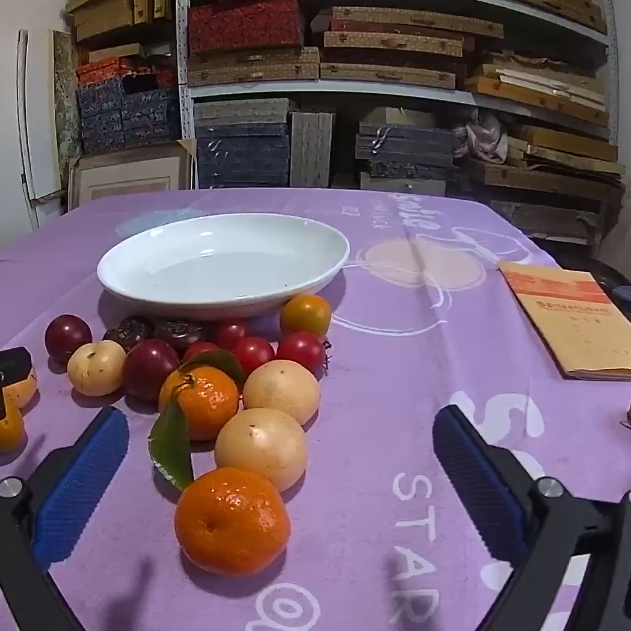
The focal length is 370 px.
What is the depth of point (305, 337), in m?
0.25
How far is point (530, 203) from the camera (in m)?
1.22
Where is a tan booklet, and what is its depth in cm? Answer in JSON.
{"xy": [594, 343], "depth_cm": 25.2}
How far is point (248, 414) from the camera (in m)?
0.18
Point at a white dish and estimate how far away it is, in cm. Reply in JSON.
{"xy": [213, 267], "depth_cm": 40.4}
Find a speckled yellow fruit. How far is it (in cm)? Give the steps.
Location: (263, 441)
Edges: (222, 428), (307, 461)
Size in the image = √((307 − 222)² + (461 − 428)²) = 91 px
True size ≈ 4.4 cm
Depth = focal length × true size / size in the image = 370 × 4.4 / 91 = 17.9 cm
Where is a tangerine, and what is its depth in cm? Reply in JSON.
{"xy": [233, 525], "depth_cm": 12.1}
